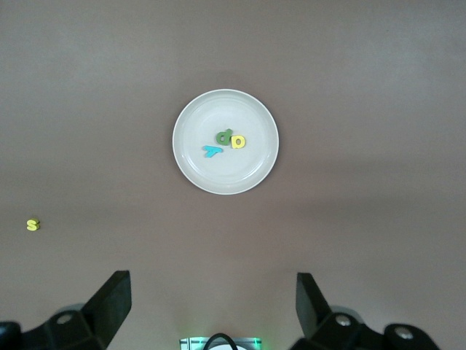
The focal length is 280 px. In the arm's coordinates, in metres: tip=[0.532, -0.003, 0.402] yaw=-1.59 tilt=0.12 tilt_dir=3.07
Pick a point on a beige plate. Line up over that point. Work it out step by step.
Beige plate: at (193, 164)
Going straight down, the gripper lands at: (228, 157)
Offset right in the picture: about -0.069 m
Offset up in the picture: about -0.011 m
Picture right, in the arm's axes = (cos(yaw), sin(yaw)) = (cos(-1.59), sin(-1.59)) = (-0.019, -1.000)
Picture up, in the arm's axes = (-sin(yaw), cos(yaw)) = (1.000, -0.019)
Move = offset right * picture right + offset up * picture up = -0.069 * (-0.019, -1.000) + (-0.011) * (1.000, -0.019) = (-0.010, 0.069) m
Goal = tip + move = (0.532, -0.003) + (-0.010, 0.069) = (0.522, 0.066) m
Distance to move = sqrt((-0.010)^2 + 0.069^2) = 0.070 m
Lined up before the move (within 0.02 m)? 0.070 >= 0.02, so no
